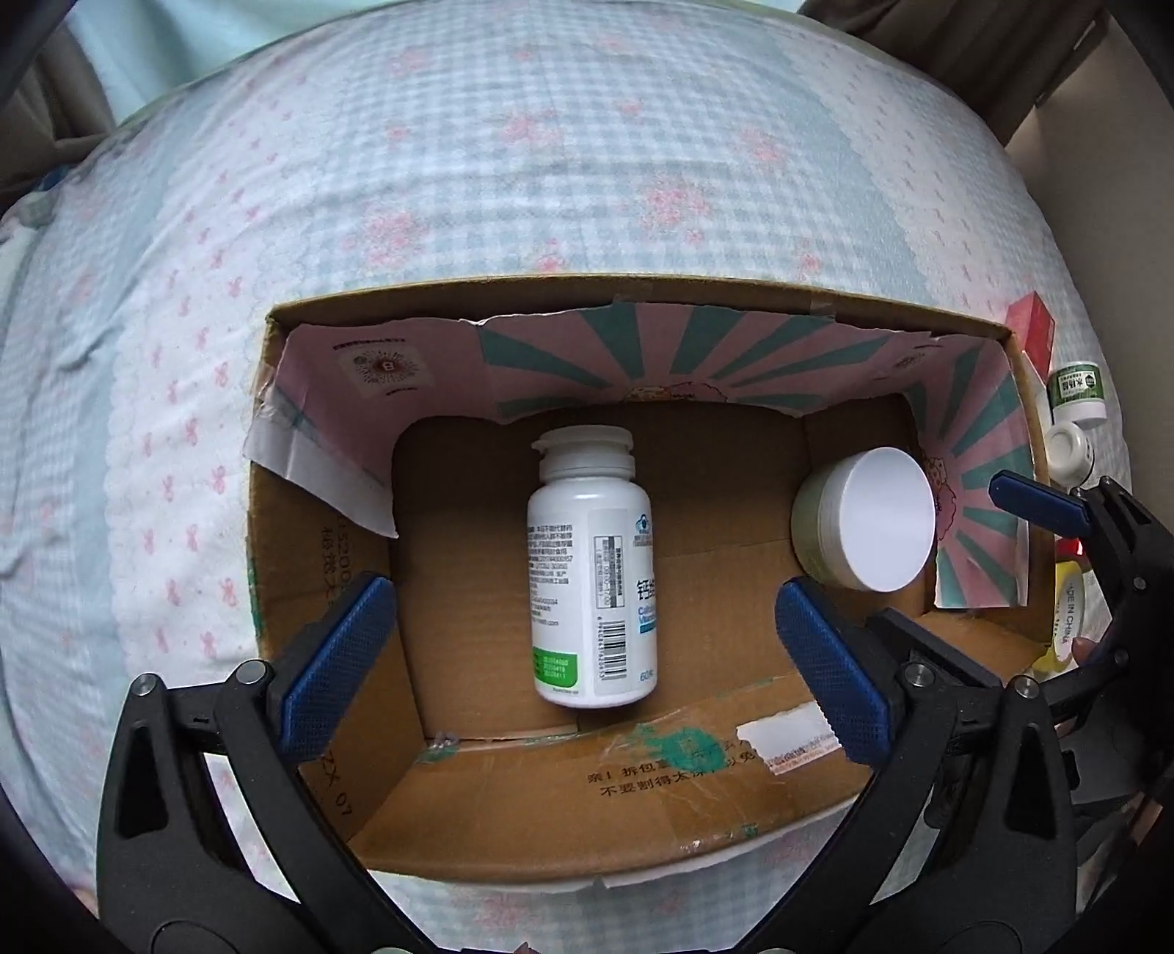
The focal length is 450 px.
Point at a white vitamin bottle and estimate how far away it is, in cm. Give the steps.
Pixel: (588, 521)
Edge pixels: (529, 569), (652, 563)
Size in the image = √((652 - 529)² + (569 - 563)²) = 123 px
Actual size ≈ 4.6 cm
Depth = focal length · actual size / size in the image = 450 · 4.6 / 123 = 16.8 cm
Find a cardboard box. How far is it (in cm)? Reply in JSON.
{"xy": [544, 793], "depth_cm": 12.4}
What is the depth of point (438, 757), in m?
0.151
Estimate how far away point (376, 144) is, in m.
0.234
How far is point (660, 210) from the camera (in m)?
0.240
